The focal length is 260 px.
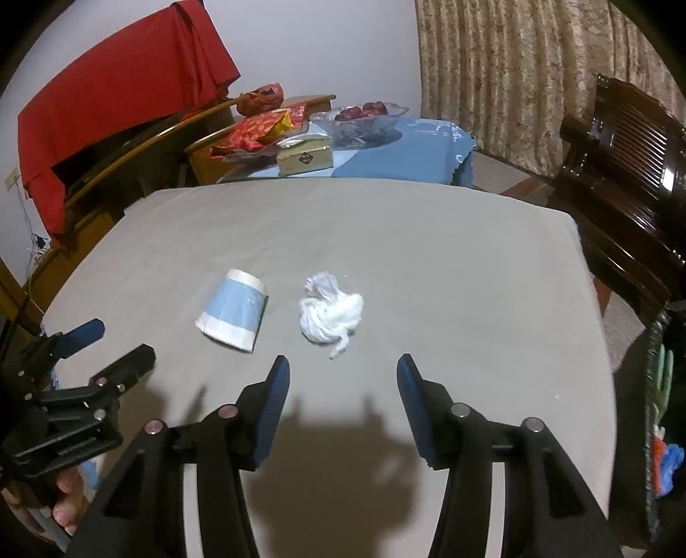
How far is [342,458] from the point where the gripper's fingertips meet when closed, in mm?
103

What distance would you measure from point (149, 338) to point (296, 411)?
0.242 metres

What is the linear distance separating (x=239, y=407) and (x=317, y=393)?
0.479ft

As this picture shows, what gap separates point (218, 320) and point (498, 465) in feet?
0.950

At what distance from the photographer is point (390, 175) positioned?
0.470 m

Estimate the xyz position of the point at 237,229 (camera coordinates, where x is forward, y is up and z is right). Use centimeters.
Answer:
(41.9, 10.8, -18.1)

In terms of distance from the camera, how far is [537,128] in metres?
1.240

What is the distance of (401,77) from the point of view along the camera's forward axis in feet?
5.496

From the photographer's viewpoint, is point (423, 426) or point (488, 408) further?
point (488, 408)

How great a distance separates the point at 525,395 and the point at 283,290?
0.276 m

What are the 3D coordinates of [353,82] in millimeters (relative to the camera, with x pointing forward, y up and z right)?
(1541, 1599, 80)

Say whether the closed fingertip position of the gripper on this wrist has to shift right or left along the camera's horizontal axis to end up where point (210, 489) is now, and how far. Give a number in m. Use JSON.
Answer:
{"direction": "left", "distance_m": 0.033}

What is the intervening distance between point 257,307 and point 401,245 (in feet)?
0.619

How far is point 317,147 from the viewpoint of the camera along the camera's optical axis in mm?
496

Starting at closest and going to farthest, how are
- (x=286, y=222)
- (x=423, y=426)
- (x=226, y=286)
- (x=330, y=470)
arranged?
(x=423, y=426), (x=330, y=470), (x=226, y=286), (x=286, y=222)

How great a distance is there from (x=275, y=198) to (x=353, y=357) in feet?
1.193

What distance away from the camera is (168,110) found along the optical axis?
2.648 ft

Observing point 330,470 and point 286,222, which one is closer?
point 330,470

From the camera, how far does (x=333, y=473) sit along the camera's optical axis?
0.167 m

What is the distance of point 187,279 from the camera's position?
355mm

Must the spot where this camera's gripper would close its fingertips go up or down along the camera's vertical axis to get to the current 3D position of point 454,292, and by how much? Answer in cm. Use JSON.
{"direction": "up", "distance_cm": 3.6}

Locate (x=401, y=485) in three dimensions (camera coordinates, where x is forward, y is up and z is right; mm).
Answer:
(153, -142, 43)

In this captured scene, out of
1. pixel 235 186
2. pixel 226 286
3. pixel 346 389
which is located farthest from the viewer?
pixel 235 186

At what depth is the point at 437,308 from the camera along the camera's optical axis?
254 millimetres

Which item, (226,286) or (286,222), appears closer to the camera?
(226,286)

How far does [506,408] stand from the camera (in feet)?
0.569

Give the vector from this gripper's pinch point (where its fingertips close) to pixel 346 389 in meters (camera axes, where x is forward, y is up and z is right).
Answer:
(0.085, -0.046, 0.002)
